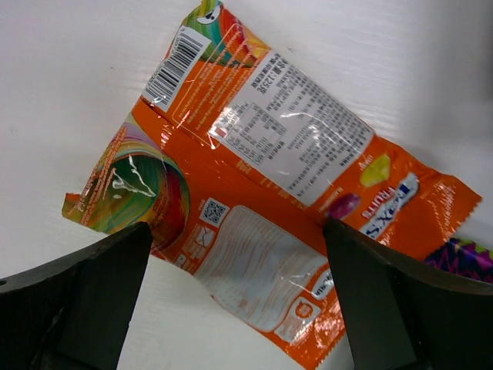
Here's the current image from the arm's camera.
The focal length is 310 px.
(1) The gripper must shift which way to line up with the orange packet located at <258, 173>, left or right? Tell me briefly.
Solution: Looks like right.
